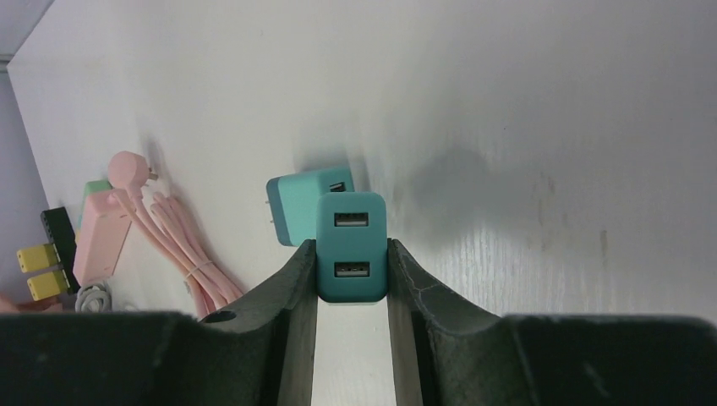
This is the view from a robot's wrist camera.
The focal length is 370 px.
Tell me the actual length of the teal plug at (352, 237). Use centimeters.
3.9 centimeters
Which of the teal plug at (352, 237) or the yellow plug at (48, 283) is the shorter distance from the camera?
the teal plug
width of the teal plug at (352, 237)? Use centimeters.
2.5 centimeters
